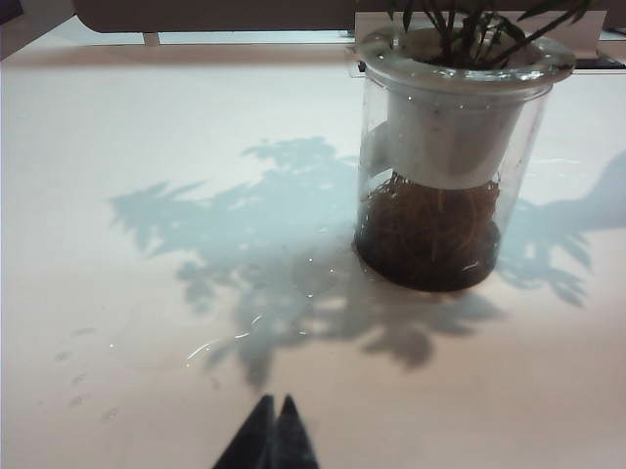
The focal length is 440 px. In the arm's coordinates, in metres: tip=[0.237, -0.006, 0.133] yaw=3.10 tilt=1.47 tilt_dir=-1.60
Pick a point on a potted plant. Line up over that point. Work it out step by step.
Potted plant: pixel (446, 156)
Spot straight below the gripper: below the image
Offset right in the image ≈ 0.071 m
Offset up in the image ≈ 0.157 m
Image right, in the arm's axes = (cos(yaw), sin(yaw)) = (cos(3.10), sin(3.10)) = (-0.999, 0.042)
Image up, in the arm's axes = (-sin(yaw), cos(yaw)) = (-0.042, -0.999)
Move = offset right × image right + offset up × image up = 0.071 × (-0.999, 0.042) + 0.157 × (-0.042, -0.999) = (-0.078, -0.154) m
Target = tip + move = (0.237, -0.006) + (-0.078, -0.154) = (0.159, -0.160) m
Length of the move = √((-0.078)² + (-0.154)²) = 0.173 m
Already lined up (within 0.02 m)? 0.173 ≥ 0.02, so no
